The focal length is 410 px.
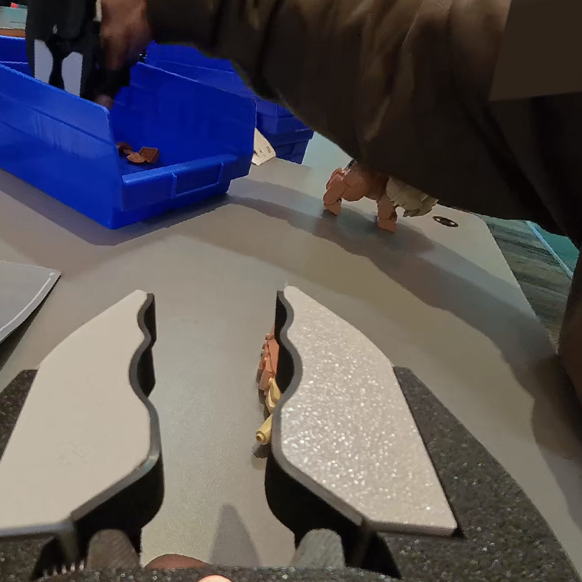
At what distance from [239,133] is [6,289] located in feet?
1.05

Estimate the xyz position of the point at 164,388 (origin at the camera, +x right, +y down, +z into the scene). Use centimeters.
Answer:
(-7.3, 5.5, 21.9)

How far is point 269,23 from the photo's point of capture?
0.41 m

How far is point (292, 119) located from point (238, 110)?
0.901ft

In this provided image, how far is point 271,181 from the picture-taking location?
1.931 ft

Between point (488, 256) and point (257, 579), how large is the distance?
22.14 inches

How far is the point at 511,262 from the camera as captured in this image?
3.13 m

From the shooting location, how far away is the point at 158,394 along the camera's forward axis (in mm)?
214

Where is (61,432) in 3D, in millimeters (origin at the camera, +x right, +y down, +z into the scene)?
(-43, 26, 68)

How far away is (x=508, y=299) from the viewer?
45.9 centimetres

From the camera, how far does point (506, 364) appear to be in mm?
351

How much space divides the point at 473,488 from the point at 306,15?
0.43 meters

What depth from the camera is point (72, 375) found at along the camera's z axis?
0.08 metres

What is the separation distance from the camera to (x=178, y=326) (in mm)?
269

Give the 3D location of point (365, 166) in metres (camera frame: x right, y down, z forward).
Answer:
(0.068, -0.126, 0.453)

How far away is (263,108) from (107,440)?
0.70m

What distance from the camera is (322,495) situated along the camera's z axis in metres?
0.07
